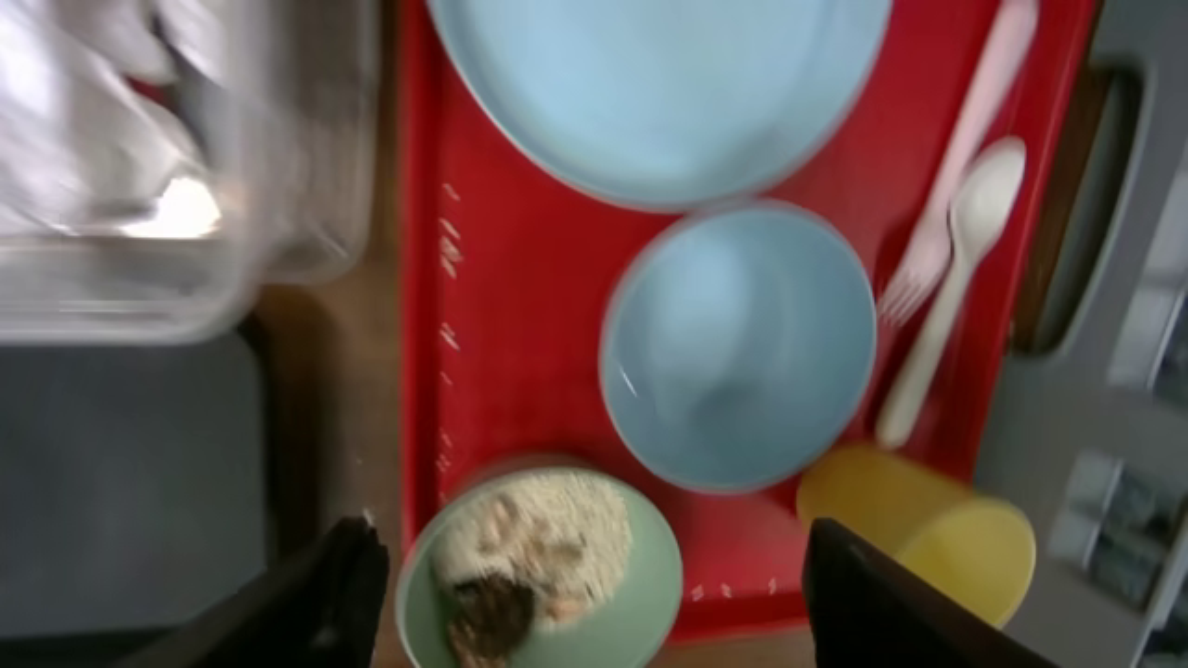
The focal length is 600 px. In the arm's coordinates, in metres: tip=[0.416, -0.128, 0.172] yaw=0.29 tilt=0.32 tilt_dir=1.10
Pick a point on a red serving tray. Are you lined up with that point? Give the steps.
Red serving tray: at (505, 308)
Spot straight below the gripper: (502, 325)
Gap right in the image ≈ 0.002 m
Gap up in the image ≈ 0.008 m
Image right, in the arm's axes = (cos(yaw), sin(yaw)) = (cos(0.29), sin(0.29)) = (0.958, 0.286)
Image up, in the arm's axes = (-sin(yaw), cos(yaw)) = (-0.286, 0.958)
Move = gap right × image right + gap up × image up = 0.002 × (0.958, 0.286) + 0.008 × (-0.286, 0.958) = (0.000, 0.008) m
Goal = tip + move = (0.416, -0.128) + (0.000, 0.008) = (0.416, -0.120) m
Distance to move = √(0.000² + 0.008²) = 0.008 m
Lined up (within 0.02 m)? 0.008 < 0.02, so yes
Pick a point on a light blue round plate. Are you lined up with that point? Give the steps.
Light blue round plate: at (671, 101)
Spot straight below the gripper: (502, 325)
Gap right in the image ≈ 0.072 m
Gap up in the image ≈ 0.094 m
Image right, in the arm's axes = (cos(yaw), sin(yaw)) = (cos(0.29), sin(0.29)) = (0.958, 0.286)
Image up, in the arm's axes = (-sin(yaw), cos(yaw)) = (-0.286, 0.958)
Move = gap right × image right + gap up × image up = 0.072 × (0.958, 0.286) + 0.094 × (-0.286, 0.958) = (0.042, 0.111) m
Goal = tip + move = (0.416, -0.128) + (0.042, 0.111) = (0.458, -0.017) m
Distance to move = √(0.042² + 0.111²) = 0.119 m
Lined up (within 0.02 m)? 0.119 ≥ 0.02, so no
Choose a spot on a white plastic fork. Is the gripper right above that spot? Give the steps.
White plastic fork: at (1012, 30)
Spot straight below the gripper: (502, 325)
Gap right in the image ≈ 0.234 m
Gap up in the image ≈ 0.131 m
Image right, in the arm's axes = (cos(yaw), sin(yaw)) = (cos(0.29), sin(0.29)) = (0.958, 0.286)
Image up, in the arm's axes = (-sin(yaw), cos(yaw)) = (-0.286, 0.958)
Move = gap right × image right + gap up × image up = 0.234 × (0.958, 0.286) + 0.131 × (-0.286, 0.958) = (0.187, 0.192) m
Goal = tip + move = (0.416, -0.128) + (0.187, 0.192) = (0.603, 0.064) m
Distance to move = √(0.187² + 0.192²) = 0.268 m
Lined up (within 0.02 m)? 0.268 ≥ 0.02, so no
